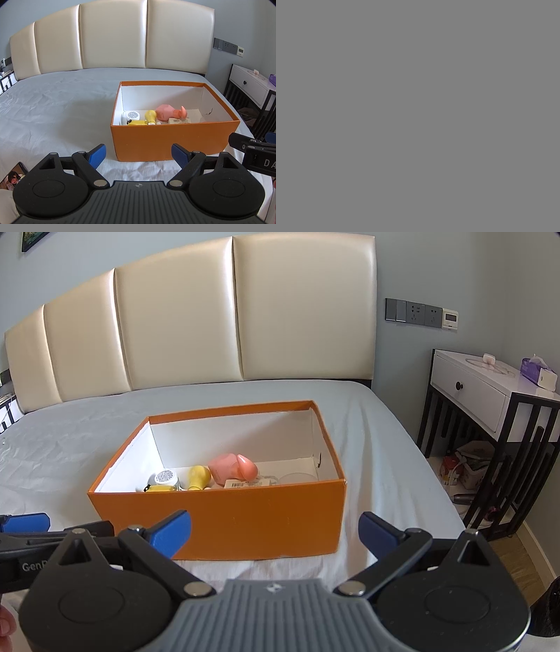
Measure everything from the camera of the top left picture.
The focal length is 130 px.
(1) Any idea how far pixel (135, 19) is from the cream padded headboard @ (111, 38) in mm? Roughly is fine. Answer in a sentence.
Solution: Taking depth into account, pixel (135, 19) and the cream padded headboard @ (111, 38) are 200 mm apart.
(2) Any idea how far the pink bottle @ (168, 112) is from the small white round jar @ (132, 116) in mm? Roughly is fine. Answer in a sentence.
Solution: Taking depth into account, the pink bottle @ (168, 112) and the small white round jar @ (132, 116) are 108 mm apart.
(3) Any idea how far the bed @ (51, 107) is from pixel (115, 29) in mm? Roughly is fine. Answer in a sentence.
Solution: Taking depth into account, the bed @ (51, 107) and pixel (115, 29) are 611 mm apart.
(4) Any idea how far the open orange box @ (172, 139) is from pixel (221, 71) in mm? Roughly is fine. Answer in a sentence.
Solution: Taking depth into account, the open orange box @ (172, 139) and pixel (221, 71) are 992 mm apart.
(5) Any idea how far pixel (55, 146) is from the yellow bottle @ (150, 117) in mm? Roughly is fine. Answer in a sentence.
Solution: Taking depth into account, pixel (55, 146) and the yellow bottle @ (150, 117) are 306 mm apart.
